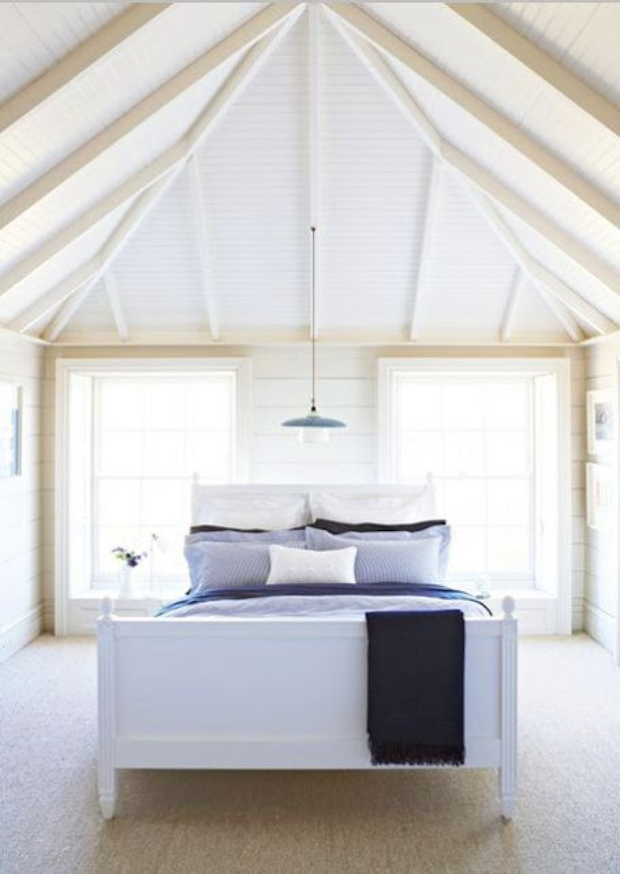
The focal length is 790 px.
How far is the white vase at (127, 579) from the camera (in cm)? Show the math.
Endpoints: (127, 564), (126, 599)
Real size ≈ 27.0 cm
Apparent size = √((127 - 126)² + (599 - 564)²) = 35 px
Distance = focal length · real size / apparent size = 790 · 27.0 / 35 = 609.4 cm
